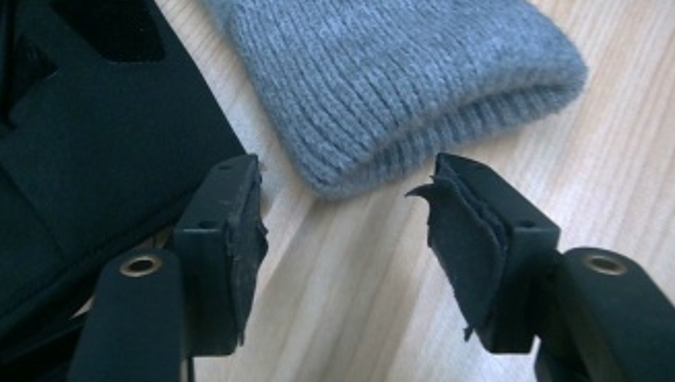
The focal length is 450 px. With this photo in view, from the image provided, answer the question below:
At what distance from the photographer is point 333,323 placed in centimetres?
11.4

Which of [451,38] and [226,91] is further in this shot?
[226,91]

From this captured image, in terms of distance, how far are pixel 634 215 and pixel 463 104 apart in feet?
0.20

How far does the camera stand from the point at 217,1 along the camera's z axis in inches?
5.61

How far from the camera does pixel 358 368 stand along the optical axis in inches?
4.34

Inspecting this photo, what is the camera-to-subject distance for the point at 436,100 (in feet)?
0.37

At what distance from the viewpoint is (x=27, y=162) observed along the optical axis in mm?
110

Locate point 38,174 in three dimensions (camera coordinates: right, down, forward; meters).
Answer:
(-0.076, -0.004, 0.109)

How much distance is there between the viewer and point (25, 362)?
60 mm

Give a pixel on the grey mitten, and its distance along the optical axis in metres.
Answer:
(397, 56), 0.117 metres

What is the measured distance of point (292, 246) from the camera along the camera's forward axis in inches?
4.80

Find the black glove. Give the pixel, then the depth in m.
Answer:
[13,124], 0.115 m

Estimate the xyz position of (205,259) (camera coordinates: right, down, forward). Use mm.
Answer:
(-22, 11, 73)

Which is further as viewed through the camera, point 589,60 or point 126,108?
point 589,60

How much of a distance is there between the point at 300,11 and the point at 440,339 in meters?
0.10

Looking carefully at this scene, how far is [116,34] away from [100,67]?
0.01 meters

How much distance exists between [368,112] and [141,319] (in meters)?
0.07

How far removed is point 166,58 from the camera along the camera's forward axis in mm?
128
